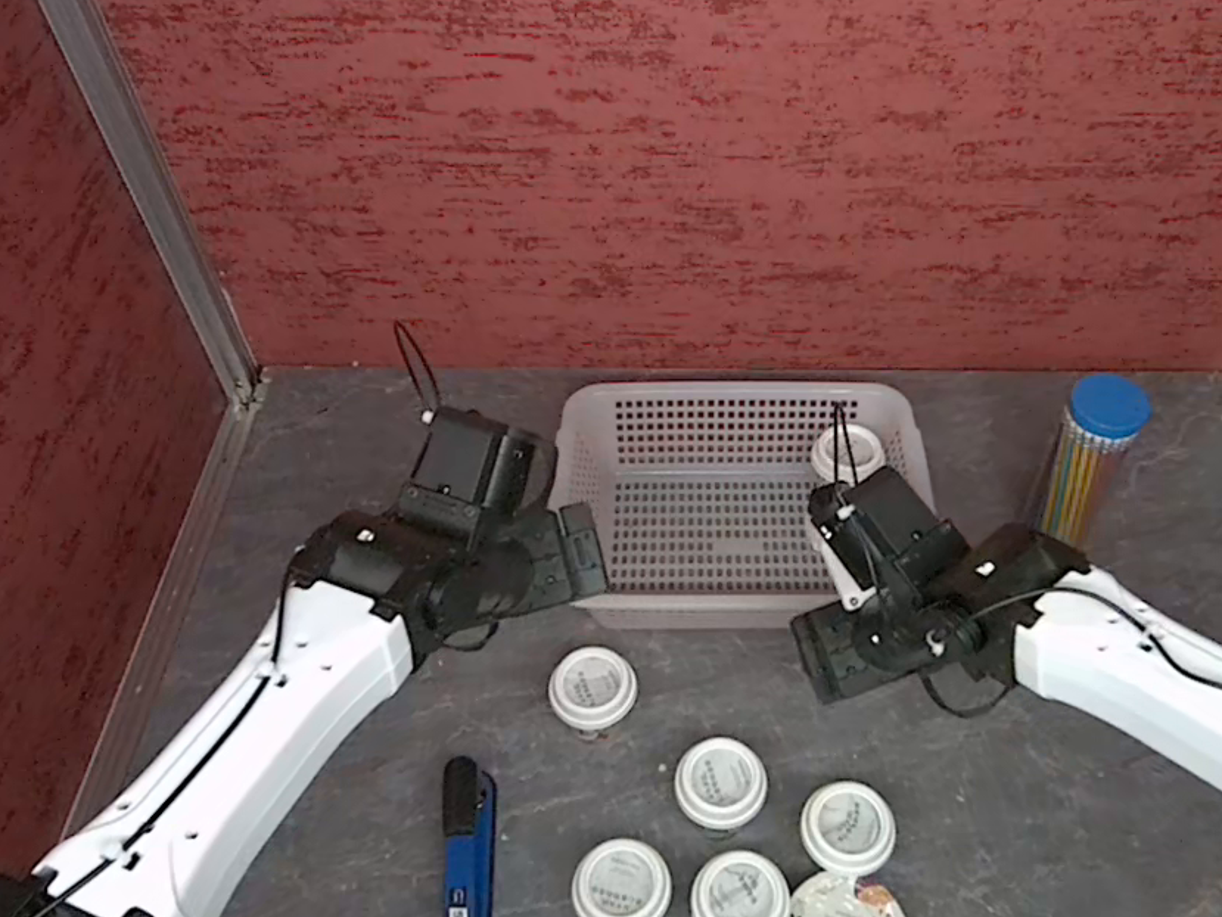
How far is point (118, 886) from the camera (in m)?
0.423
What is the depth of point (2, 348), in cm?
85.4
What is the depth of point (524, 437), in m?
0.643
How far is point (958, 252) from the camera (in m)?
1.139
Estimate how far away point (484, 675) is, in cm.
98.6
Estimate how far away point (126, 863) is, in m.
0.429
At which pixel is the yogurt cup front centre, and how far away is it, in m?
(739, 898), 0.800 m
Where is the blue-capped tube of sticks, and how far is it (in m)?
(1104, 412), 0.936 m
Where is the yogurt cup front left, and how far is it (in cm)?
(622, 889), 80.3 cm
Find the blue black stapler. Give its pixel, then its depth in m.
(469, 793), 0.873 m
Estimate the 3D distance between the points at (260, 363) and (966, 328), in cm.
82.8
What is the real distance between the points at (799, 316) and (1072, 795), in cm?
57.9
